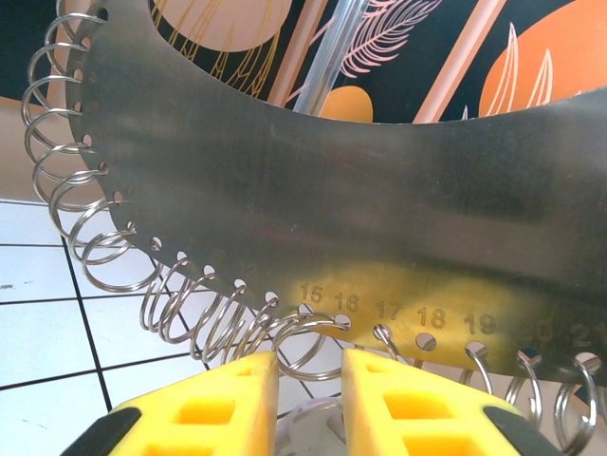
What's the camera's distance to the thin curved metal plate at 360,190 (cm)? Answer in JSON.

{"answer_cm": 8.7}

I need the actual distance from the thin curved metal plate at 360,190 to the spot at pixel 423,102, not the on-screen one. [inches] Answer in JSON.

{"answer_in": 23.2}

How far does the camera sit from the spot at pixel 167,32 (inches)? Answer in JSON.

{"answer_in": 22.6}

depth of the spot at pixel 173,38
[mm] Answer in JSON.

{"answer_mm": 583}

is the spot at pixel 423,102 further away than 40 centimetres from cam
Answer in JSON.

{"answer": true}

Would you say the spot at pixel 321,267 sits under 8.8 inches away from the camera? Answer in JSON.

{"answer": true}

